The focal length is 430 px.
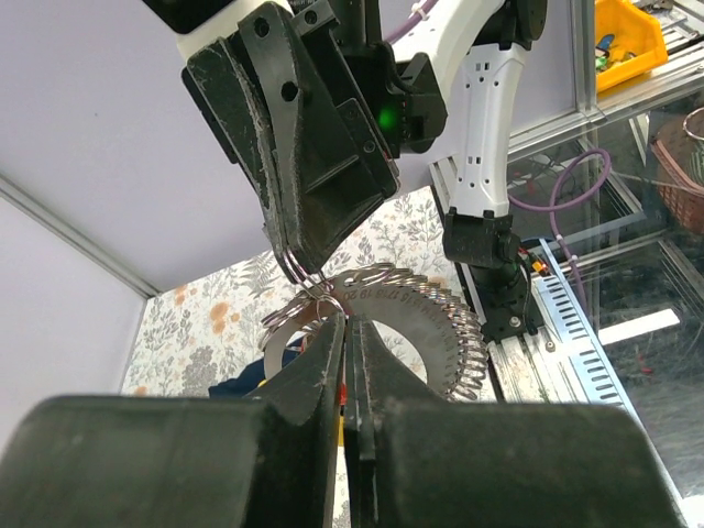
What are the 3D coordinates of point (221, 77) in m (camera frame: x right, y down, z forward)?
(-0.059, -0.085, 0.188)

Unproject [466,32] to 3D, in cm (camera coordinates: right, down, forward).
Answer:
(10.4, -22.0, 39.2)

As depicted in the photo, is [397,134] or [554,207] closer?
[397,134]

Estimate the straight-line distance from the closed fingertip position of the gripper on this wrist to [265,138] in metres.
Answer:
0.083

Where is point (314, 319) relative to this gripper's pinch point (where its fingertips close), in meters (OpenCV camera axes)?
(-0.011, -0.001, 0.005)

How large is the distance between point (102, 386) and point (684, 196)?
1.061 meters

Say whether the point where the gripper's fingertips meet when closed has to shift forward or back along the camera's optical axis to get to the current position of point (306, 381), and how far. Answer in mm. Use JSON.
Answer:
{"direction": "back", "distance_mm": 64}

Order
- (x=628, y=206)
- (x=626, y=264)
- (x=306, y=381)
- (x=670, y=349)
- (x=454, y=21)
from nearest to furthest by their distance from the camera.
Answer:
(x=306, y=381), (x=454, y=21), (x=670, y=349), (x=626, y=264), (x=628, y=206)

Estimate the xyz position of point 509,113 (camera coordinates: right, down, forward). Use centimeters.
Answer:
(18.1, -18.2, 49.5)

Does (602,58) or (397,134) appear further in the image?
(602,58)

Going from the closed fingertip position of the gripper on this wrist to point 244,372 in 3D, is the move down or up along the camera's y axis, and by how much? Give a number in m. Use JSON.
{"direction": "down", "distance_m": 0.143}

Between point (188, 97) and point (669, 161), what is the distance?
765 mm

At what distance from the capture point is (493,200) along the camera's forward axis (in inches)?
19.99

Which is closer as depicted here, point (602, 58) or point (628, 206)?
point (628, 206)

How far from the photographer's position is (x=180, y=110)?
0.731 metres

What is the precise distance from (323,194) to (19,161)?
862mm

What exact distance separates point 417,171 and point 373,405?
0.838 metres

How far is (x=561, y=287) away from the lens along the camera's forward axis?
0.589 meters

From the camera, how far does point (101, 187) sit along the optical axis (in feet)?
2.731

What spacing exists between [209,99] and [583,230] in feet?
1.945

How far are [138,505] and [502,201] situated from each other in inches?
20.93

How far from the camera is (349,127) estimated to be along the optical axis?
0.664 ft

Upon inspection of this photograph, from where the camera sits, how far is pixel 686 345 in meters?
0.480

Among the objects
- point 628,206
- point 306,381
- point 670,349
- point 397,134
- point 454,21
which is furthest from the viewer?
point 628,206

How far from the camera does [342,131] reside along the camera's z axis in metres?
0.199

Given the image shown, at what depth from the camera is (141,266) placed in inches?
39.39

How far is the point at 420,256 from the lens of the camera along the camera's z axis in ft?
2.387
